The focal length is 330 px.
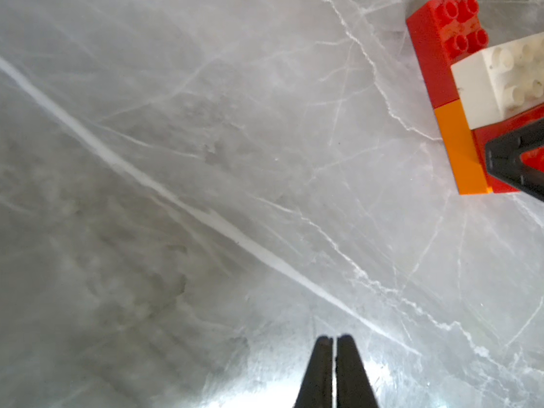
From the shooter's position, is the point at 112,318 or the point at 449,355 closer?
the point at 112,318

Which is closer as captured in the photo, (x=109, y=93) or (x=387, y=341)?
(x=109, y=93)

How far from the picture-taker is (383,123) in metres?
0.155

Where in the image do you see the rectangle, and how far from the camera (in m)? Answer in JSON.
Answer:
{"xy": [509, 80], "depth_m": 0.130}

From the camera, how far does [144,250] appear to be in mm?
128

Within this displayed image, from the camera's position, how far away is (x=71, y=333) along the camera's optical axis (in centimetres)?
12.3

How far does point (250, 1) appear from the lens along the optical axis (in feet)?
0.455

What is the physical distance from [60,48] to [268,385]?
0.137 meters

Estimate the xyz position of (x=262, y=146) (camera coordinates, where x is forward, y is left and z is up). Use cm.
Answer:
(13.9, 0.3, 2.3)

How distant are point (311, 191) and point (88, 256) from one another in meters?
0.083

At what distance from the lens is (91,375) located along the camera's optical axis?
12.4cm

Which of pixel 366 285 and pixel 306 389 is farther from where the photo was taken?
pixel 366 285

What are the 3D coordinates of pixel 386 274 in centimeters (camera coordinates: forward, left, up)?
(15.4, -5.6, -3.2)

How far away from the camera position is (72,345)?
123 millimetres

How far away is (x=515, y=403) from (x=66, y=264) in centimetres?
22.9

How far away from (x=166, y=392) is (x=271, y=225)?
6.5cm

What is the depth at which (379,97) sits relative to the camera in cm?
15.5

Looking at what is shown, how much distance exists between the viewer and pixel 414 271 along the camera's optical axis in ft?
0.519
